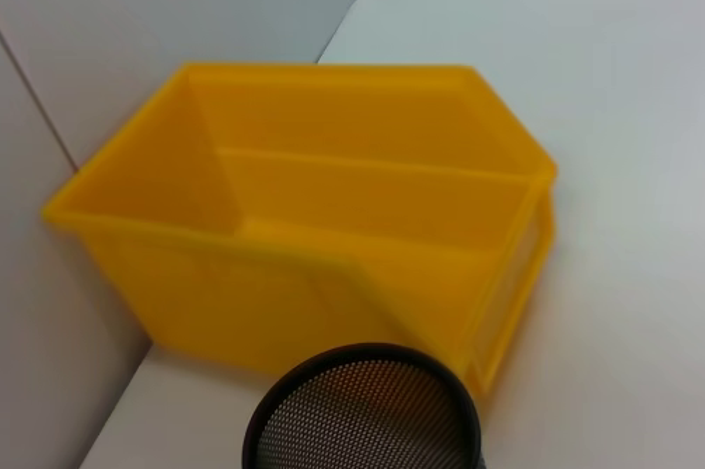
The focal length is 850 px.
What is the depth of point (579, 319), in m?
0.434
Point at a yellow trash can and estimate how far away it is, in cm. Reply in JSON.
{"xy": [276, 214], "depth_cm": 55.4}
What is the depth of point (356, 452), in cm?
35.9
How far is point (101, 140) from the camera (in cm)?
48.5
